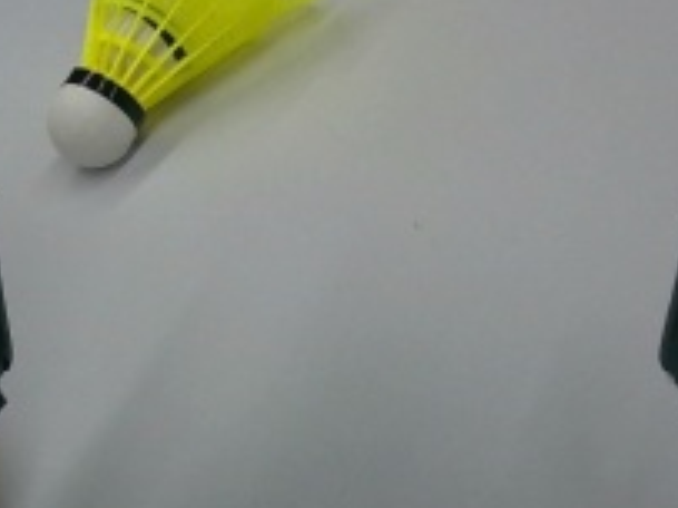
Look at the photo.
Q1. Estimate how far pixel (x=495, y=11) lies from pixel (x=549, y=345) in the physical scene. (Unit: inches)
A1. about 5.4in

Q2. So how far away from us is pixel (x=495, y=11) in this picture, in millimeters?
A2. about 247mm

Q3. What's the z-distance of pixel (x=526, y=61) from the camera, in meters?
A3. about 0.226m

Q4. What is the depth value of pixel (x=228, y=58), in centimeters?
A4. about 26.2cm

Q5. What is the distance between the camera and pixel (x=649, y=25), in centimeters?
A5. about 22.7cm

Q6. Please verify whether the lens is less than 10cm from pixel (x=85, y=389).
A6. no

